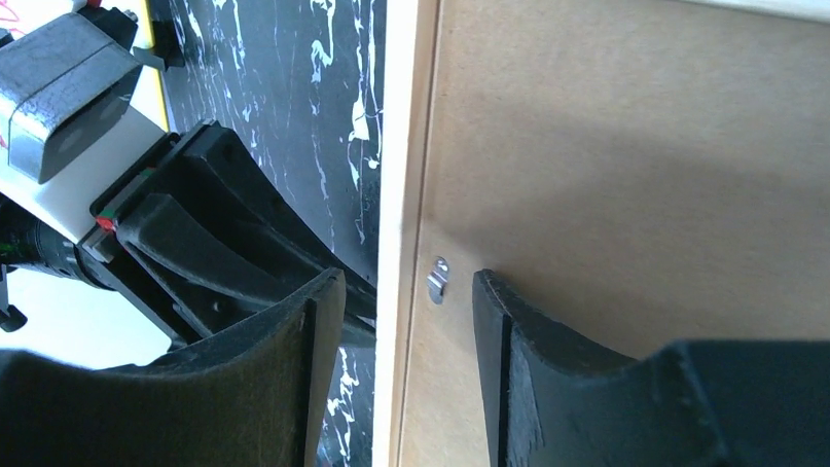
the brown backing board @ x=645, y=174 left or right of hand	right
